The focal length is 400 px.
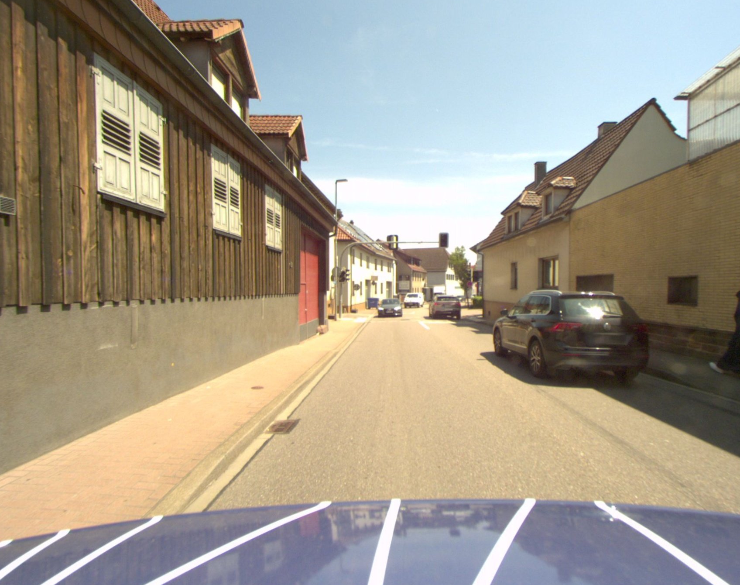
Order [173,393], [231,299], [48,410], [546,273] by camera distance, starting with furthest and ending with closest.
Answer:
[546,273], [231,299], [173,393], [48,410]

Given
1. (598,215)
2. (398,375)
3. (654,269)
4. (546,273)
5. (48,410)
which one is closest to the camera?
(48,410)

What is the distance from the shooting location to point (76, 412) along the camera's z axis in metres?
4.04

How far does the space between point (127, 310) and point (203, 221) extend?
218 centimetres

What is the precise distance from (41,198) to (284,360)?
656 centimetres

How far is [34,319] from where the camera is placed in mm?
3557

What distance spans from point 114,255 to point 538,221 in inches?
669

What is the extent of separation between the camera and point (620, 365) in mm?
5508

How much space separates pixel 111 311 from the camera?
4.46 meters

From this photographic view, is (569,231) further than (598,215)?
Yes

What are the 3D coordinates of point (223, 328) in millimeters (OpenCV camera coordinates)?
(-2530, 648, 7138)

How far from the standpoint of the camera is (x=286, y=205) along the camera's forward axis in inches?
422

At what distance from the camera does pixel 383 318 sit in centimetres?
2776

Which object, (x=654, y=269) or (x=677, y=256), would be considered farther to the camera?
(x=654, y=269)

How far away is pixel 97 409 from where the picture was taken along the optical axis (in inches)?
170

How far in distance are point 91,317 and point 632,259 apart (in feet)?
39.0

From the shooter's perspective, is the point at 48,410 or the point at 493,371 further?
the point at 493,371

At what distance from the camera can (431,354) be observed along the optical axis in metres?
11.1

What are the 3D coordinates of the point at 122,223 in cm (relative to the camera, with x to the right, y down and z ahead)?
(-272, -76, 464)

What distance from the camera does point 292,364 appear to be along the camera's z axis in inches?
359

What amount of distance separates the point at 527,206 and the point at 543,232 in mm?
3387

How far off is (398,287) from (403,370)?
189ft

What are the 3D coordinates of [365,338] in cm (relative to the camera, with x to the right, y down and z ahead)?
(-10, 185, 1602)
